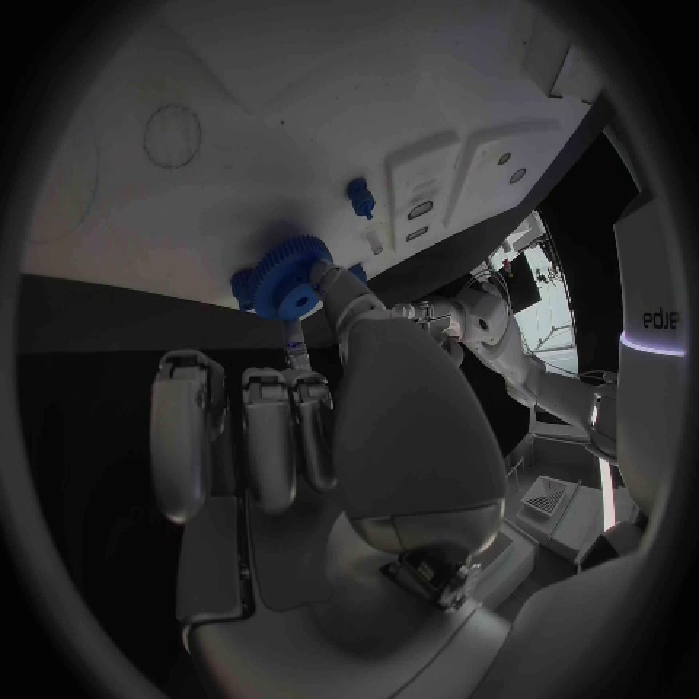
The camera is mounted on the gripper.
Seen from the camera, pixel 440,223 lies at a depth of 18 cm.
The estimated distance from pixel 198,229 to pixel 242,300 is 6 cm.
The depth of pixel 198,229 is 8 cm.
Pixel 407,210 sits 14 cm from the camera.
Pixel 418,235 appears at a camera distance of 19 cm.
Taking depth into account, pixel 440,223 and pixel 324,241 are 13 cm apart.
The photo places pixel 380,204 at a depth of 13 cm.
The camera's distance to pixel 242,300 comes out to 13 cm.
